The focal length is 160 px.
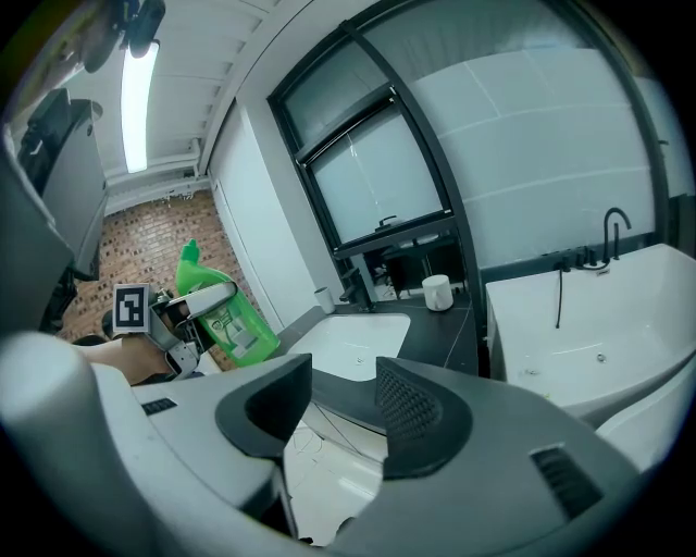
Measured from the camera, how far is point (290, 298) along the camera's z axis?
143.4 cm

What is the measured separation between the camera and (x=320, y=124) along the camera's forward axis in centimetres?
99.1

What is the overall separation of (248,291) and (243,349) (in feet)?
6.873

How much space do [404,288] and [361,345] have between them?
859 mm

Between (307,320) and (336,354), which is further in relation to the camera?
(307,320)

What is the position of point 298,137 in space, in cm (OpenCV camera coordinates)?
(-40.2, -120.5, 113.9)

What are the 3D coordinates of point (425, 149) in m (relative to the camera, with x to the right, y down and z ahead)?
(0.435, -0.686, 0.699)

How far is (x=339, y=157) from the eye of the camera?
1.013 metres

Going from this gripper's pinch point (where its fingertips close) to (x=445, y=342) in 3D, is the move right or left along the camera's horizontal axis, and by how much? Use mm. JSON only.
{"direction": "right", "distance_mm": 248}

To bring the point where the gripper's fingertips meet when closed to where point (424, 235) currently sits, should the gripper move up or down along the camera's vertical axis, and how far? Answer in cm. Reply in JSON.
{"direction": "up", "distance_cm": 29.4}

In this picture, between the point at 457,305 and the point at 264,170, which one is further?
the point at 264,170

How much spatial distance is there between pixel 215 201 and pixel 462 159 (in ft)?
8.430

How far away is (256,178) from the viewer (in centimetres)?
106.8

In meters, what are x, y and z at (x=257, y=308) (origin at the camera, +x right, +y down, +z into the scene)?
(-1.183, 0.427, 2.036)

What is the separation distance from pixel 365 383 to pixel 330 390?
0.290 feet

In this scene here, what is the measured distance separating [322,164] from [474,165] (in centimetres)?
101.8

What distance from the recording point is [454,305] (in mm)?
454

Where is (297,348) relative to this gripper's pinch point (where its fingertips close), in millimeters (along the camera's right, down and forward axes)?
(-174, 222, 476)

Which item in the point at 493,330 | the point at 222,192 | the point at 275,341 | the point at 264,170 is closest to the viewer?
the point at 275,341

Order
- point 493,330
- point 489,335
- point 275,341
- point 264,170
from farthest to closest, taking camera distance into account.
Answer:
1. point 264,170
2. point 489,335
3. point 493,330
4. point 275,341

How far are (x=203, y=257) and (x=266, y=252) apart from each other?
1010 millimetres

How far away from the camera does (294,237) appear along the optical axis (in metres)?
1.077

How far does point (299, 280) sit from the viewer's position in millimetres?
1227

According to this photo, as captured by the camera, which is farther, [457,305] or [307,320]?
[307,320]

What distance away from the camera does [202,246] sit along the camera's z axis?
5.221 ft

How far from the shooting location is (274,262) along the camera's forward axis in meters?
1.348

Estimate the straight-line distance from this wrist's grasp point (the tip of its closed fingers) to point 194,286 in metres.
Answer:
0.249
